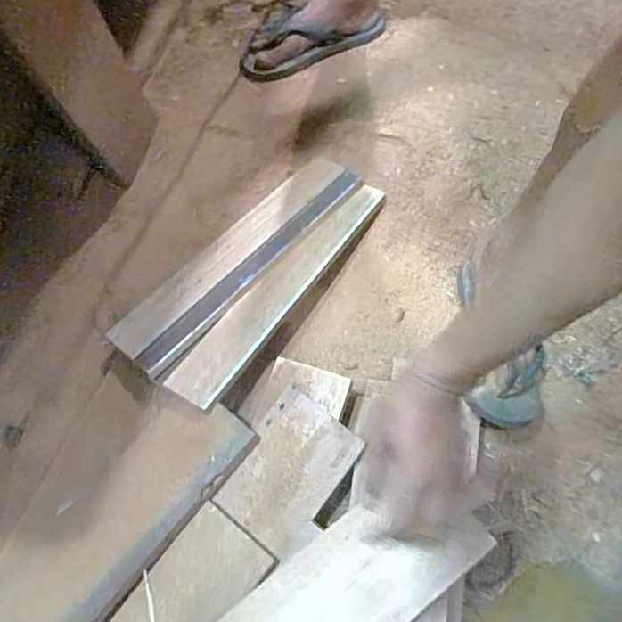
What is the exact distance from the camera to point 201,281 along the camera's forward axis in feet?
2.564

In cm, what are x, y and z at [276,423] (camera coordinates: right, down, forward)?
(-4.3, 14.3, 67.7)

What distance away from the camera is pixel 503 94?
0.939m

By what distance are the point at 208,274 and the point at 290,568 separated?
411 millimetres

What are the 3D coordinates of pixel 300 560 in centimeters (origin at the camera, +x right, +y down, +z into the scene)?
(-1.1, 27.4, 58.7)

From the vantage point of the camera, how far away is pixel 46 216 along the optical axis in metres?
0.764

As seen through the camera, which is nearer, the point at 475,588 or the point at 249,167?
the point at 475,588

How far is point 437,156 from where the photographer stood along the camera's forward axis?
902 mm

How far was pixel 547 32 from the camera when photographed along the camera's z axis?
100.3 centimetres

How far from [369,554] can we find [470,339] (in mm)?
279

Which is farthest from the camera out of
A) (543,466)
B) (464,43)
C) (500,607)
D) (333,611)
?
(464,43)

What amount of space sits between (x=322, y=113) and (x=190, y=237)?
1.075 ft

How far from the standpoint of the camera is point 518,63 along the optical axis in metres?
0.966

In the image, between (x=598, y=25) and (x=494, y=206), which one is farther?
(x=598, y=25)

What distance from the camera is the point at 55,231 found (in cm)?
78.0

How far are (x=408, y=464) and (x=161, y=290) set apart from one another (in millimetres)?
487

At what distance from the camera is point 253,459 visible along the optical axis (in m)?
0.664

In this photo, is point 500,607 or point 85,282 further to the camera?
point 85,282

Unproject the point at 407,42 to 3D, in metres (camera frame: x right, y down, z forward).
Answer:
(0.179, -0.498, 0.991)

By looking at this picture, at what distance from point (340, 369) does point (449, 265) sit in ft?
0.784

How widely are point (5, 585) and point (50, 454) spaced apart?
156mm

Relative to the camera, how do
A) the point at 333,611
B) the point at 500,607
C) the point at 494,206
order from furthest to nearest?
the point at 494,206 → the point at 500,607 → the point at 333,611

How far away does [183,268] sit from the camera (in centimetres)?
80.7
